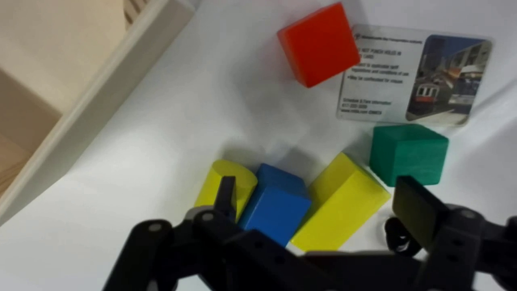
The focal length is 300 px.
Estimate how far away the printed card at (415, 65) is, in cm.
17.2
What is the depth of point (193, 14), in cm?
15.4
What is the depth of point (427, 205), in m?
0.13
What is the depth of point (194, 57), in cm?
16.3
